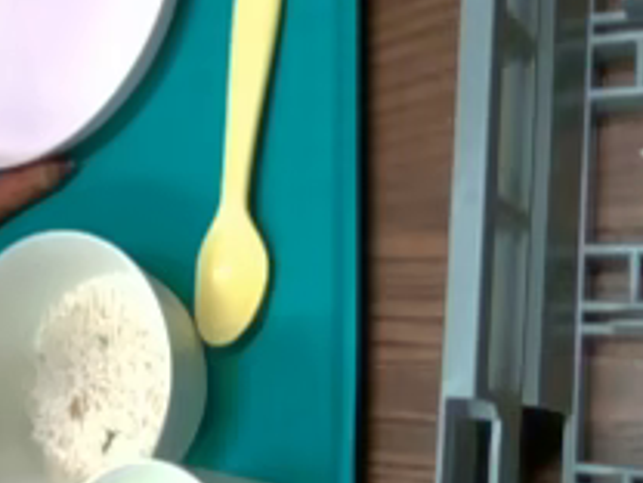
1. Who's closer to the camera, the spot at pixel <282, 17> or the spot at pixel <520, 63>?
spot at pixel <520, 63>
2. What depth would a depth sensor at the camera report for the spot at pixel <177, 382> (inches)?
14.9
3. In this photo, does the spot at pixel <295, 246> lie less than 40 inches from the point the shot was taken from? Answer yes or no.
Yes
